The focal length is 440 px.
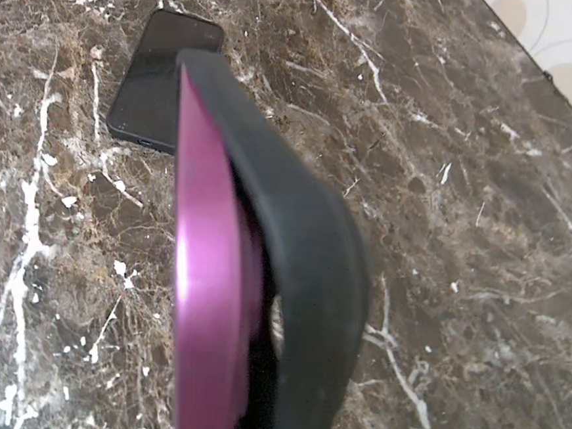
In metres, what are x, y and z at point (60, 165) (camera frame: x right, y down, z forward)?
(-0.173, -0.035, 0.311)

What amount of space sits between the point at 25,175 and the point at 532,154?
45.7cm

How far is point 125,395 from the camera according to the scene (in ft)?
0.836

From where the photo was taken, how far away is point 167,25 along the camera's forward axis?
1.315 ft

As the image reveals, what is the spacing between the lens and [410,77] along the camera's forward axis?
0.481 metres

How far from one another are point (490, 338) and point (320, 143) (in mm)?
188

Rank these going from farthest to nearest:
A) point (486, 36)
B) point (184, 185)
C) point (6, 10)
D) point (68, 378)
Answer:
point (486, 36) → point (6, 10) → point (68, 378) → point (184, 185)

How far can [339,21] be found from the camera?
496mm

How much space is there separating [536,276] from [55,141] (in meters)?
0.396

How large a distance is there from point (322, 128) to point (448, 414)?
0.227m

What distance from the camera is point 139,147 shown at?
0.342 metres

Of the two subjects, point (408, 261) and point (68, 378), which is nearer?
point (68, 378)

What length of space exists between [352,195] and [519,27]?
1.228ft

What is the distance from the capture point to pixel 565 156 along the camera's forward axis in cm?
48.8

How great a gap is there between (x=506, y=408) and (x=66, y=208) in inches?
12.95

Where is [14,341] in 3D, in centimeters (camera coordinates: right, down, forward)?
(-16.7, 7.4, 24.6)

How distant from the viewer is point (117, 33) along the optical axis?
395 mm

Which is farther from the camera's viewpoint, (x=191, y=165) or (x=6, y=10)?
(x=6, y=10)

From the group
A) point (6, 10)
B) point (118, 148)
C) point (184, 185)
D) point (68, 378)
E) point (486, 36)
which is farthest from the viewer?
point (486, 36)

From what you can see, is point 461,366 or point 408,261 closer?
point 461,366

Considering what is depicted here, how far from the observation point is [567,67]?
569 mm

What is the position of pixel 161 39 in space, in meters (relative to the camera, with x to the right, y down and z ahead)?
(-0.116, -0.152, 0.392)

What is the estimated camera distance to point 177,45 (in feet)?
1.291
